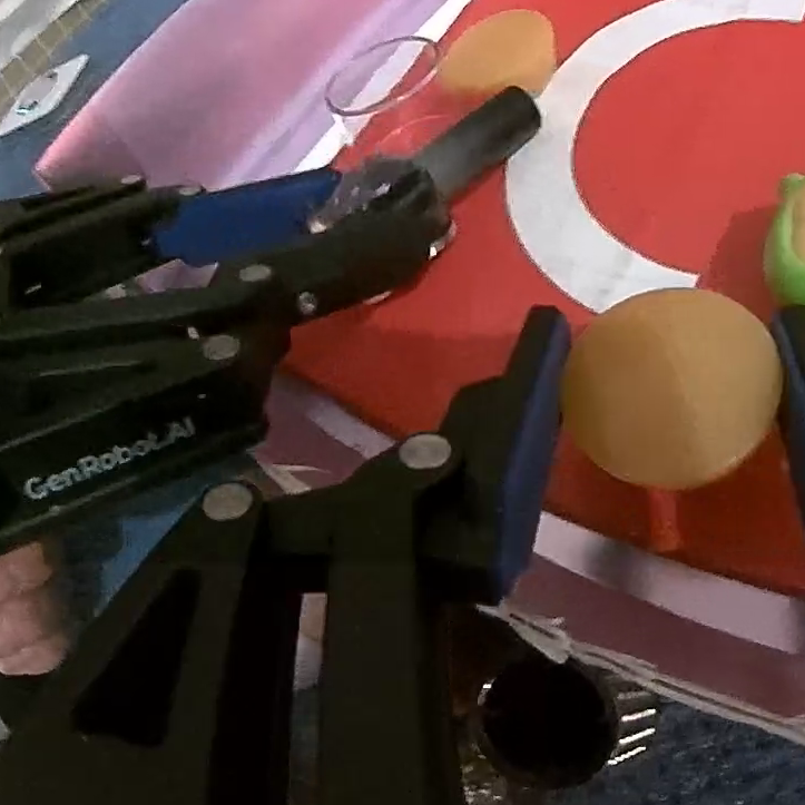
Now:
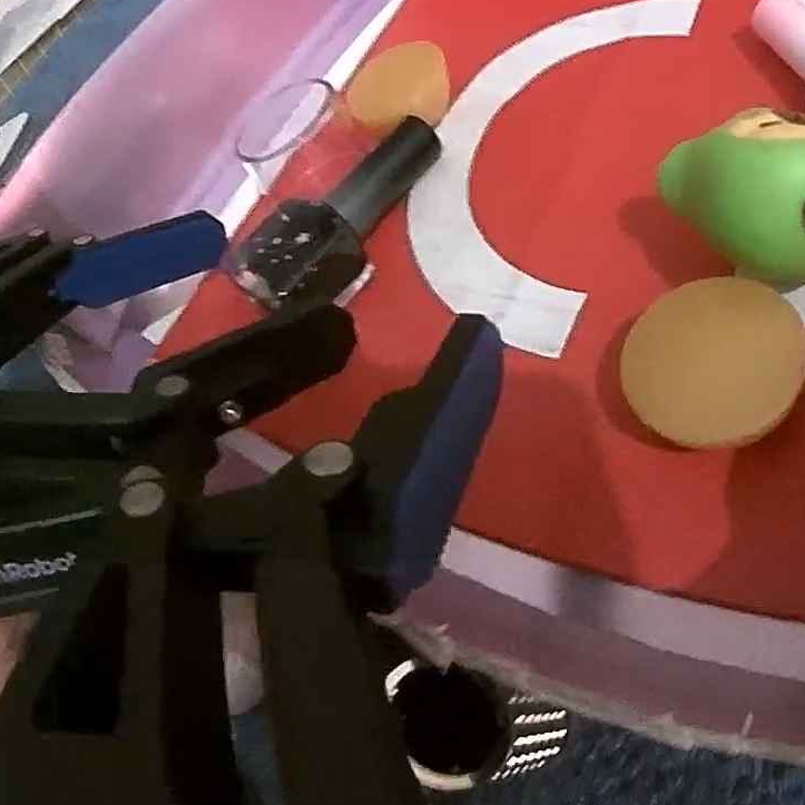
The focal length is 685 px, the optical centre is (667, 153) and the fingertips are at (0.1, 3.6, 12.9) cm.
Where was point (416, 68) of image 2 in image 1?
[523, 34]
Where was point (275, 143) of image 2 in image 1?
[365, 98]
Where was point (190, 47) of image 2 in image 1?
out of view
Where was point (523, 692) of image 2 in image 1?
[628, 688]
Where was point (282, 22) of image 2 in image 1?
out of view
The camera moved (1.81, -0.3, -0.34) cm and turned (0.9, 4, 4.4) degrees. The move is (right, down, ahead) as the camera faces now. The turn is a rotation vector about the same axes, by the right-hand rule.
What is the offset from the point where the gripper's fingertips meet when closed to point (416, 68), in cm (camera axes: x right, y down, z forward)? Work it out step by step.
Match in image 1: (523, 34)
Lens distortion: too large to triangulate
Estimated depth ≈ 21.8 cm
Right of the camera ≈ -8.4 cm
Down from the camera ≈ -2.8 cm
Offset = (right, down, depth) - fingertips = (-8.4, -2.8, 21.8) - (0.1, 3.6, 12.9) = (-8.5, -6.4, 8.9) cm
Would the fingertips close on that exact spot? no
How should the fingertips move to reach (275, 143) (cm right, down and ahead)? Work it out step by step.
Match in image 1: (365, 98)
Lens distortion: too large to triangulate
Estimated depth ≈ 18.8 cm
Right of the camera ≈ -12.2 cm
Down from the camera ≈ -0.3 cm
Offset = (right, down, depth) - fingertips = (-12.2, -0.3, 18.8) - (0.1, 3.6, 12.9) = (-12.3, -3.9, 5.9) cm
Would the fingertips close on that exact spot? no
